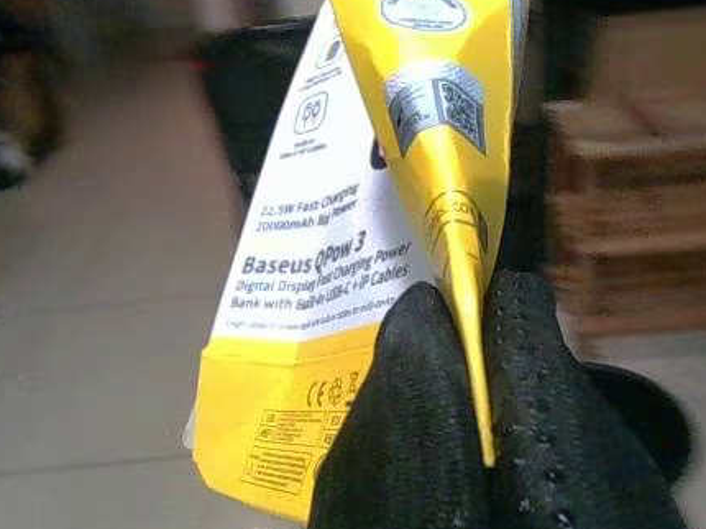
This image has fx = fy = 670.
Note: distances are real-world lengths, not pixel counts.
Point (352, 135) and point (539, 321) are 0.09 meters apart.
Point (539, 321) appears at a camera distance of 0.08 meters.
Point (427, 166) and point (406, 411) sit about 0.04 meters from each other.
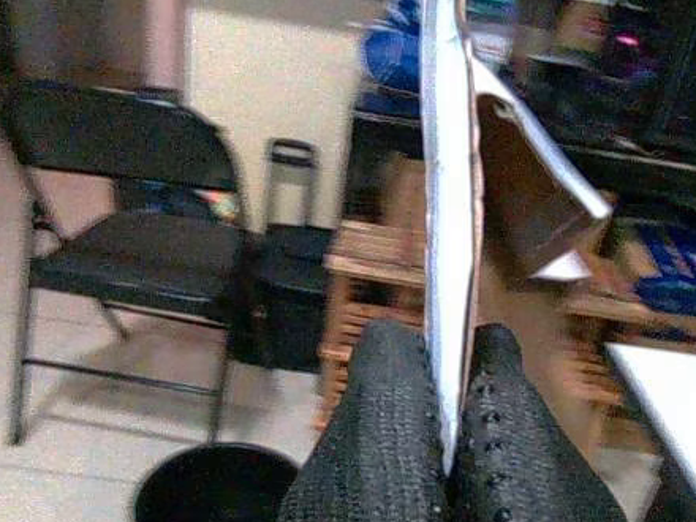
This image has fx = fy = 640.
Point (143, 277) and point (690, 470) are 0.93 meters apart.
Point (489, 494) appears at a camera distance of 0.06 meters.
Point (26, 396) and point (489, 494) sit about 1.43 meters from each other.
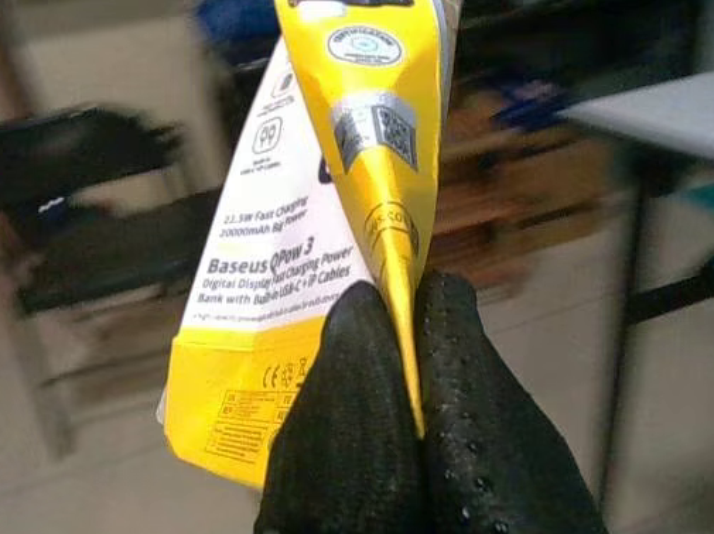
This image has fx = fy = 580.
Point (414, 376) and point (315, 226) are 0.07 meters apart.
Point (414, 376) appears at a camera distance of 0.07 meters.
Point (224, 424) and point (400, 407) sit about 0.08 meters from each other.
